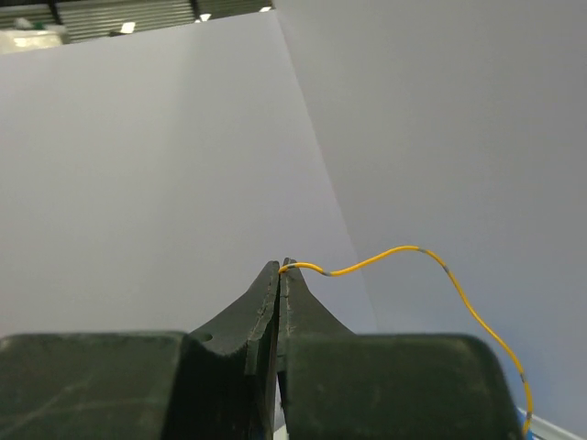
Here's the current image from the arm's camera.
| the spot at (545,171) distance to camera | 0.495 m |
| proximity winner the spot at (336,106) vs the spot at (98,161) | The spot at (98,161) |
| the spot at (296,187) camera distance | 0.872 m |
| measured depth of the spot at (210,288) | 0.779 m |
